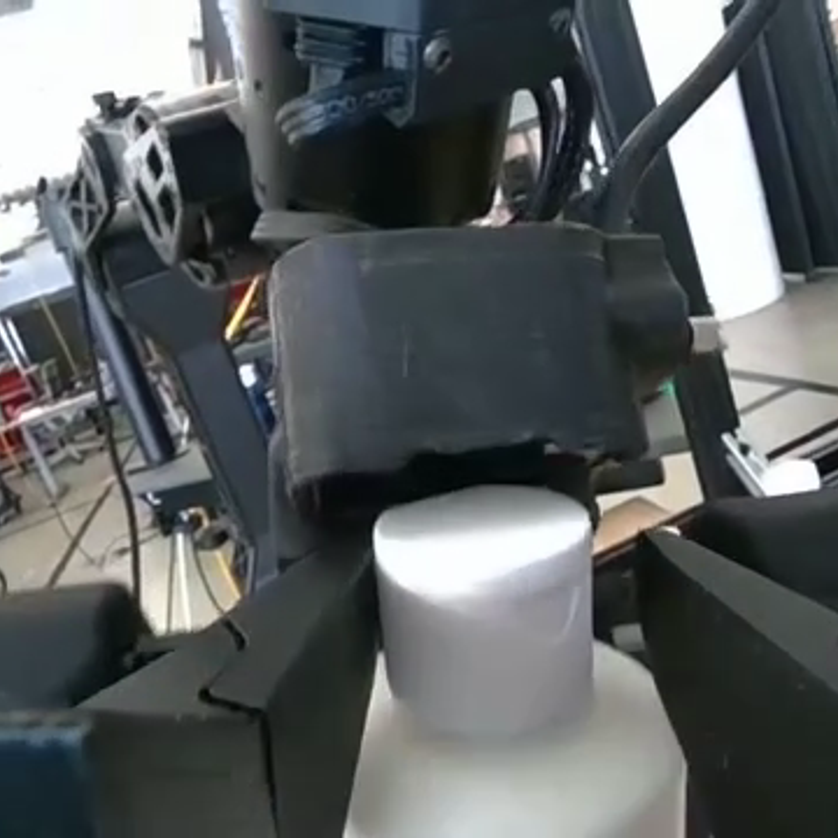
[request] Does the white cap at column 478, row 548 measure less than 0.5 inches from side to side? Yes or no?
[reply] No
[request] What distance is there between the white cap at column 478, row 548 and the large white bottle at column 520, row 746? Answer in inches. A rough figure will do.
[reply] Around 1 inch.
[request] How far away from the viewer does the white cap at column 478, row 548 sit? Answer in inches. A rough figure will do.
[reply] It's 4 inches away.
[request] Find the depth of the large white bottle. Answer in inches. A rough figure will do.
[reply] Its depth is about 4 inches.
